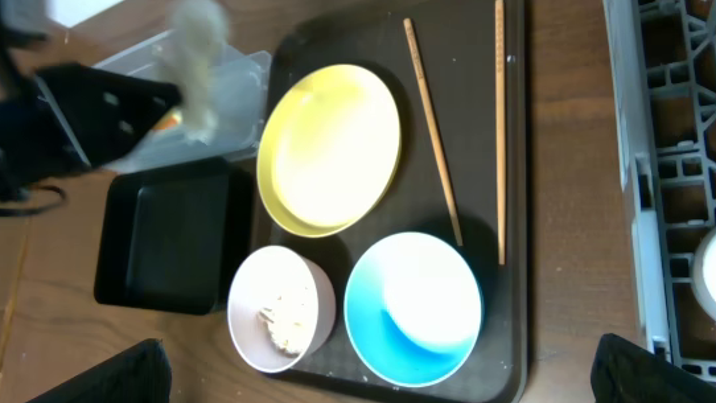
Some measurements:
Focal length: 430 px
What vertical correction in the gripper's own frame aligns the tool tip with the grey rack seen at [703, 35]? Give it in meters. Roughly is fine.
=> It's 0.06 meters up in the gripper's frame.
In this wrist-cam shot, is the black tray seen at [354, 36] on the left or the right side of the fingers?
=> That's left.
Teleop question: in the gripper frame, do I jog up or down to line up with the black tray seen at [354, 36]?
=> It's up.
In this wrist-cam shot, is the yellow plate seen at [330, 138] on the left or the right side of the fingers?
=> That's left.
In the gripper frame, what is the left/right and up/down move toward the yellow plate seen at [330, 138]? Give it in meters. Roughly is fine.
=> Go 0.05 meters left and 0.04 meters down.
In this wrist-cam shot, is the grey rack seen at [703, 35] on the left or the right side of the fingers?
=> That's right.
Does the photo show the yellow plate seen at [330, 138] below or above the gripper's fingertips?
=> The yellow plate seen at [330, 138] appears above the gripper's fingertips in the photo.
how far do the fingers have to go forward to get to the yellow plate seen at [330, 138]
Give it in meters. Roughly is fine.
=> Close to 0.38 meters.
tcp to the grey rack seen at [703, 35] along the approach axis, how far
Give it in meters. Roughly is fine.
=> 0.24 meters along the approach axis.
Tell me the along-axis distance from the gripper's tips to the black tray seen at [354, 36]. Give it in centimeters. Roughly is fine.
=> Close to 44 centimeters.
